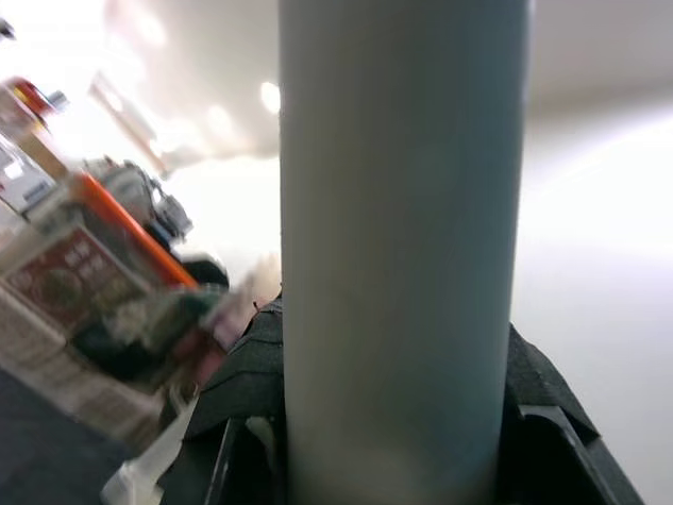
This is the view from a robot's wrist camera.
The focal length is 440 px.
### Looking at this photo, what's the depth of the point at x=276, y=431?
0.060 m

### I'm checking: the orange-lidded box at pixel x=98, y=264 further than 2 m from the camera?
no

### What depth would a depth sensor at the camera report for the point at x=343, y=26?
0.061 m

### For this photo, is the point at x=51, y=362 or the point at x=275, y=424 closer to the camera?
the point at x=275, y=424

